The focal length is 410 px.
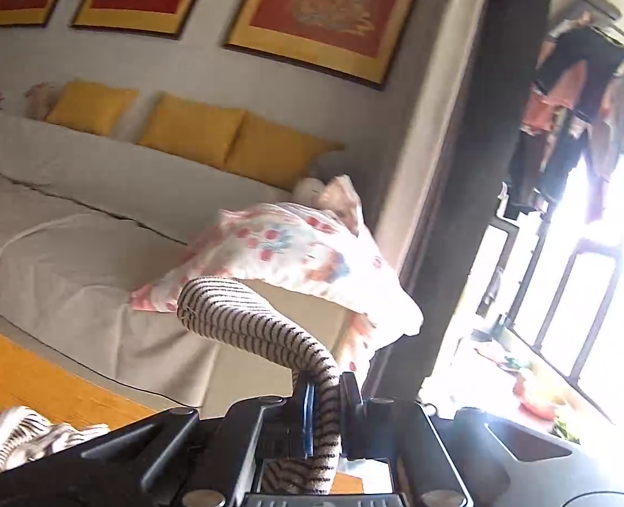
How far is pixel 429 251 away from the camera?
1200 mm

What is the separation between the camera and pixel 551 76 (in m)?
1.604

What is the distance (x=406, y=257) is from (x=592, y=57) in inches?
60.39

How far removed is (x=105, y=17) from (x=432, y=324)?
6.721 feet

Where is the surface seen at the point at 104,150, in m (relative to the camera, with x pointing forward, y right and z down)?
(1.506, -0.861, -0.441)

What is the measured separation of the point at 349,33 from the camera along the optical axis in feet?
5.051

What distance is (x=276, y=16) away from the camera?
1.557 m

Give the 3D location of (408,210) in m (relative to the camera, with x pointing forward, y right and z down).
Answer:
(1.085, 0.261, -0.119)

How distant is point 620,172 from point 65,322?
234.8 centimetres

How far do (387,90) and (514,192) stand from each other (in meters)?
1.329

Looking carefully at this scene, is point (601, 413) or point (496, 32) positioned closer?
point (496, 32)

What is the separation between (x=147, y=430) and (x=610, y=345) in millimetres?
2979

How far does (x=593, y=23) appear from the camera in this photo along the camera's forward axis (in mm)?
1488

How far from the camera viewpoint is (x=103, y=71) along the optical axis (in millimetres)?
1639

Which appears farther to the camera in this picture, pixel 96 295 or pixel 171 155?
pixel 171 155

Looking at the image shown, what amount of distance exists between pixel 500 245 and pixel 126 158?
11.051 feet

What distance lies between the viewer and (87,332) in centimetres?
81.2

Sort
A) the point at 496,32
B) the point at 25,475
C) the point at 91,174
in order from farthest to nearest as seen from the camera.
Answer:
the point at 91,174 → the point at 496,32 → the point at 25,475

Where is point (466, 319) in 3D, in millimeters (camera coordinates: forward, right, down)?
(1561, 626, 262)

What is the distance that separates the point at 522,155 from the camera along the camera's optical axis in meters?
2.259

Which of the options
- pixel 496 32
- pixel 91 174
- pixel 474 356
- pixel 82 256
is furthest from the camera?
pixel 474 356

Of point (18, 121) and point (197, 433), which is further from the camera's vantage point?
point (18, 121)

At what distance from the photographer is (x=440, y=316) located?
1.290m
